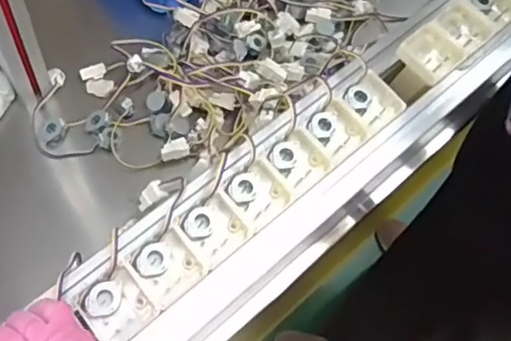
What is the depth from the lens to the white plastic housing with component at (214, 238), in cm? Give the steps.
Opposite edges: (192, 207), (229, 256)
True span across the view ~ 5.2 cm
Span in pixels = sqrt((229 - 192)**2 + (256 - 207)**2) = 61 px
Focal length ~ 550 px
Depth = focal length * true span / span in pixels = 550 * 5.2 / 61 = 46.9 cm
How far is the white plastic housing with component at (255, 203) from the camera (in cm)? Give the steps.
Opposite edges: (236, 173), (270, 221)
True span across the view ~ 5.2 cm
Span in pixels = sqrt((270 - 236)**2 + (221 - 173)**2) = 59 px
Depth = focal length * true span / span in pixels = 550 * 5.2 / 59 = 48.5 cm
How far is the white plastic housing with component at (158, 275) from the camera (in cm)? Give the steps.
Opposite edges: (141, 291), (190, 251)
True span across the view ~ 5.2 cm
Span in pixels = sqrt((190 - 141)**2 + (291 - 251)**2) = 63 px
Depth = focal length * true span / span in pixels = 550 * 5.2 / 63 = 45.4 cm
